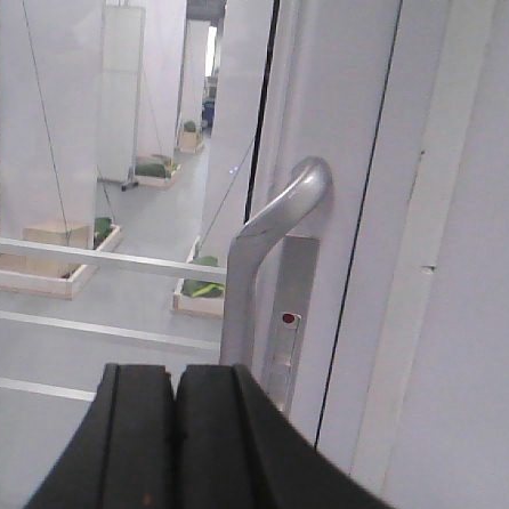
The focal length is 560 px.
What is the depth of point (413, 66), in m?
0.39
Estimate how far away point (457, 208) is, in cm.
41.7
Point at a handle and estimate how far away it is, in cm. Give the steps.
Position in the image: (274, 221)
Edges: (220, 350), (305, 158)
Apparent size = sqrt((305 - 220)^2 + (350 - 158)^2) = 210 px
Real size ≈ 15.3 cm
Distance from the camera = focal length * real size / apparent size = 560 * 15.3 / 210 = 40.8 cm
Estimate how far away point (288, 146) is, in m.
0.41
